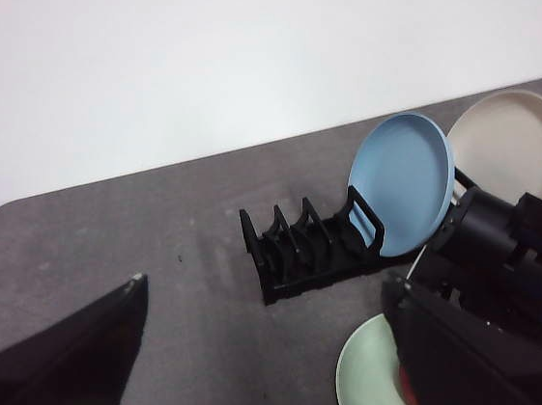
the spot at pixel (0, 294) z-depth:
65.7 centimetres
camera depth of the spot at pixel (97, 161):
85.4 centimetres
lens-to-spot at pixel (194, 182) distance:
83.4 centimetres
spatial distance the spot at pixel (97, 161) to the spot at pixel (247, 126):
30.4 centimetres
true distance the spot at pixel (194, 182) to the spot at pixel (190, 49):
24.1 centimetres
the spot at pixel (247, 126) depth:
89.8 centimetres
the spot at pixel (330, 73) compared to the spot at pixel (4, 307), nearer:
the spot at pixel (4, 307)
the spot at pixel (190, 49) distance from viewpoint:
77.8 centimetres
